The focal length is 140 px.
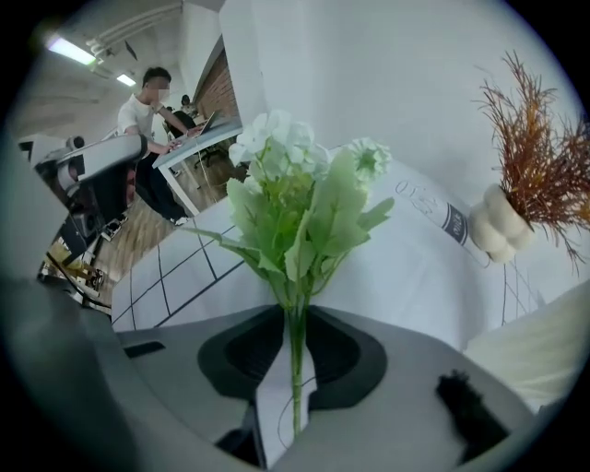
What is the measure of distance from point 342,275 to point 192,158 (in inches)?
146.16

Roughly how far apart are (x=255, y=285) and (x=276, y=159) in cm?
11.4

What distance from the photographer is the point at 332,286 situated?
0.116 m

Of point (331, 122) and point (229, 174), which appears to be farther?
point (229, 174)

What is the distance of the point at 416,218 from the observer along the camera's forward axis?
0.155 metres

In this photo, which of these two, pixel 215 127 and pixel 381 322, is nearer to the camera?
pixel 381 322

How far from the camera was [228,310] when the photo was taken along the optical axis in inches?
4.23

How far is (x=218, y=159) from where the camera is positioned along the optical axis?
7.236ft

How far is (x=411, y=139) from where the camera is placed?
0.275 m

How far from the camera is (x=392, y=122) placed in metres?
0.287

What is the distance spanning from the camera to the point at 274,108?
1.348 feet

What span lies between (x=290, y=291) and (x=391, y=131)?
1.634 ft

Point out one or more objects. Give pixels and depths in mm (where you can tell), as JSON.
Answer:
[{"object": "small pale pot", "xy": [497, 226]}, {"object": "rust-coloured dried plant", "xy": [544, 158]}, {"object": "flowers", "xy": [295, 194], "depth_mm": 111}]

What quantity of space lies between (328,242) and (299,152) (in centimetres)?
8.1

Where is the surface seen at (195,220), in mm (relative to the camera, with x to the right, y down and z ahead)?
(-147, -23, 174)

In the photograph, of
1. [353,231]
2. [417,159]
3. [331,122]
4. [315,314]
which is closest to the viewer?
[315,314]

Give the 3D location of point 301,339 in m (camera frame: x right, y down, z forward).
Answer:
(0.003, 0.085, 0.100)

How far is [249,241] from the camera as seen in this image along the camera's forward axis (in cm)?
11.3
